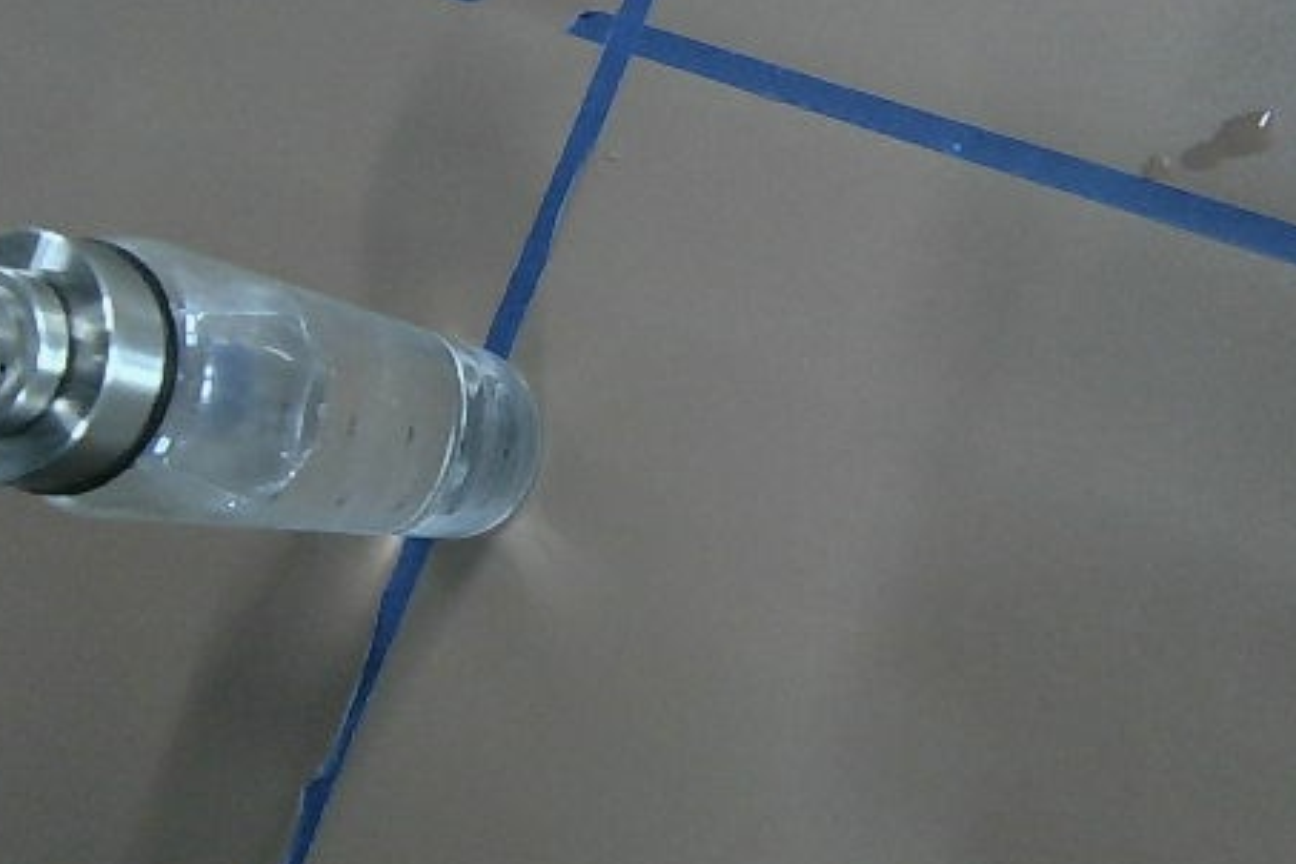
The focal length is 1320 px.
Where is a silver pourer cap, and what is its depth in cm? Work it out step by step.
Pixel: (47, 387)
Edges: (40, 230), (40, 490)
Span in the image = 490 - 230 = 260 px
Real span ≈ 5.1 cm
Depth = focal length · real span / span in the image = 1320 · 5.1 / 260 = 25.9 cm
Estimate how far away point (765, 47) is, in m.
0.397
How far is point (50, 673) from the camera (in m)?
0.447
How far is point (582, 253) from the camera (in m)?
0.407
